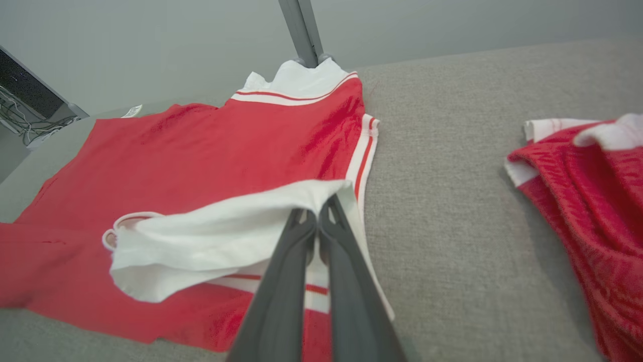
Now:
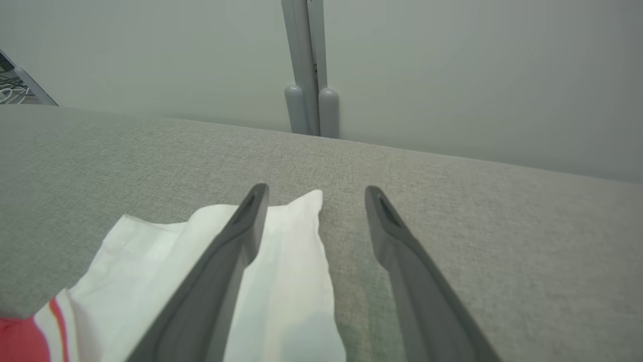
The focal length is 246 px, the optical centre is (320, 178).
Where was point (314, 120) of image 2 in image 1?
hidden
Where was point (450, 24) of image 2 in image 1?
out of view
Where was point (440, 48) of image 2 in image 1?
out of view
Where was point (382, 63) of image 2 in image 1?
[372, 18]
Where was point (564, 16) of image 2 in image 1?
out of view
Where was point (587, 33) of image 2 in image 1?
out of view
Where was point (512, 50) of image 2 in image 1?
out of view
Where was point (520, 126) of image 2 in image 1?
[498, 40]
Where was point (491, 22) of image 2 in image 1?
out of view
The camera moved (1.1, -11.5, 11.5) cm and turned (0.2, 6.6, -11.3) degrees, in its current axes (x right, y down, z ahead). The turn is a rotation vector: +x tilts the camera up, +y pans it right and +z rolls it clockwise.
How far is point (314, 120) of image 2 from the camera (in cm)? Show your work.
Match in image 1: hidden, so can't triangulate
Estimated depth ≈ 50.0 cm
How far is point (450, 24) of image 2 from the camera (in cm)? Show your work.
Match in image 1: out of view, so can't triangulate
Estimated depth ≈ 31.7 cm
